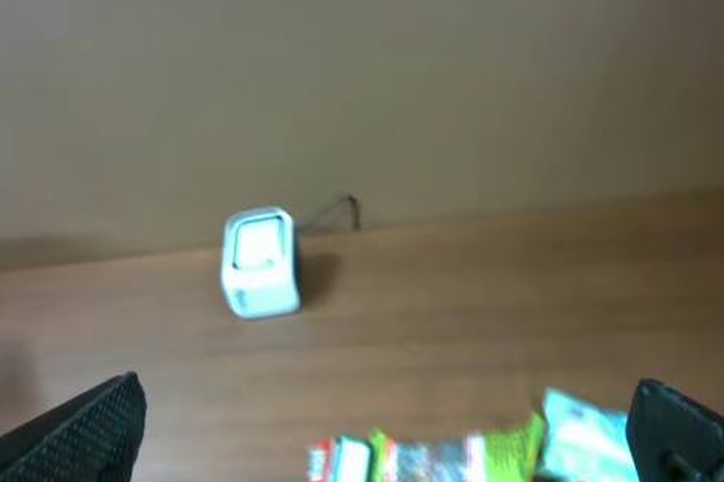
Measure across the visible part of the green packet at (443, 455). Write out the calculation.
Physical size ≈ 14.0 cm
Edge pixels: (374, 455), (537, 455)
Size in pixels = 537 − 374 = 163 px
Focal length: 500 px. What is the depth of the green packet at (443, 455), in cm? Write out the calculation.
Depth = focal length × physical size / size in pixels = 500 × 14.0 / 163 = 42.9 cm
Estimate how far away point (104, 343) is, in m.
0.665
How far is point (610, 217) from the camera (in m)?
0.700
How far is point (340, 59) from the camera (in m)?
0.629
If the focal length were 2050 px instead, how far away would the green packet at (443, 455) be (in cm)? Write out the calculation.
Depth = focal length × physical size / size in pixels = 2050 × 14.0 / 163 = 176.1 cm
